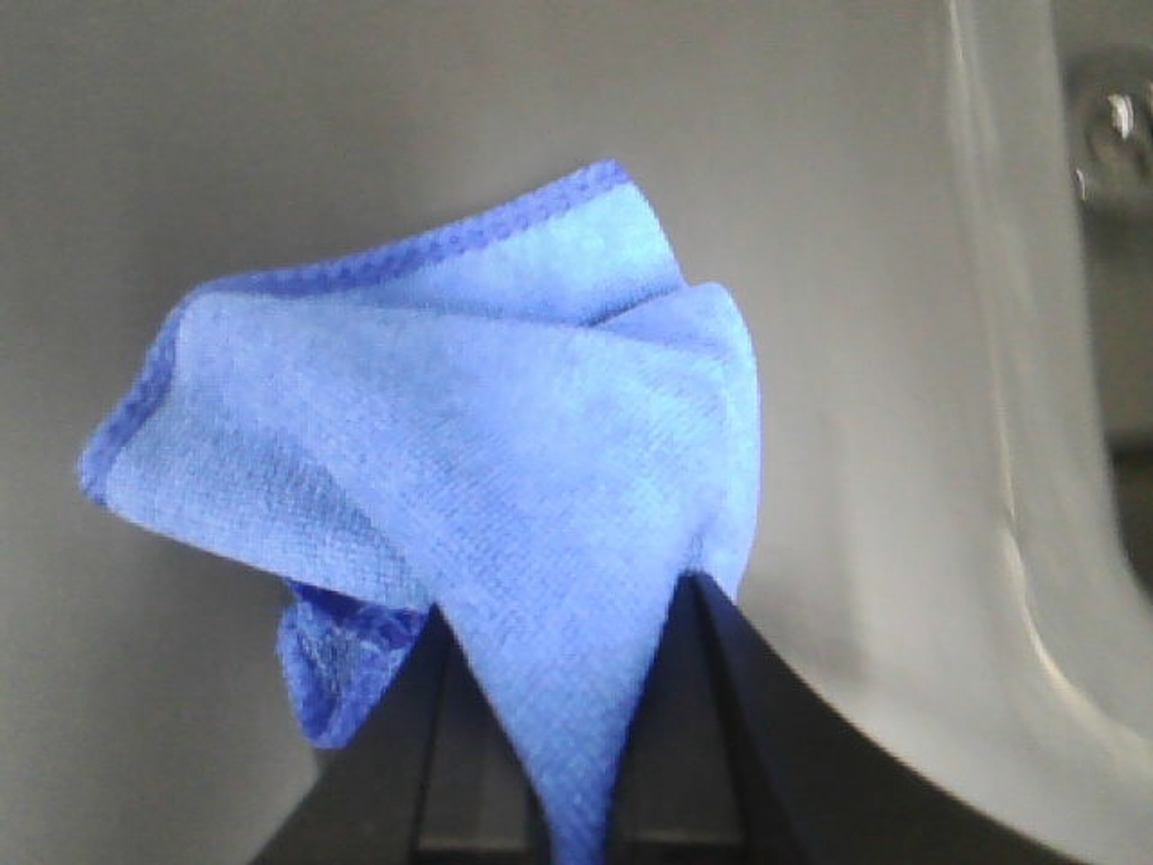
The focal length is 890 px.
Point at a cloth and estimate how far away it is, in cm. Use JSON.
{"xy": [451, 415], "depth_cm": 11.4}
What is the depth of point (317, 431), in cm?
12.0
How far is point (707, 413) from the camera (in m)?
0.12
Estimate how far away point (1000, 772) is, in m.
0.19
